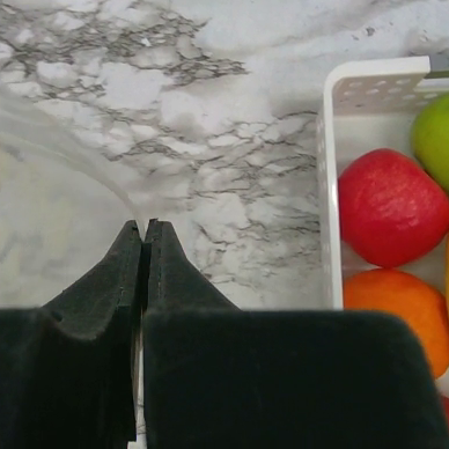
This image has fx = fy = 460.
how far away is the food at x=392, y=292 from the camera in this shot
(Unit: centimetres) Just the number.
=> 28.1
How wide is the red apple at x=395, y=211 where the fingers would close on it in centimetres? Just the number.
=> 7.2
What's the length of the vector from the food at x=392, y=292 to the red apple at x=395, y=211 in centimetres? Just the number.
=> 5.1
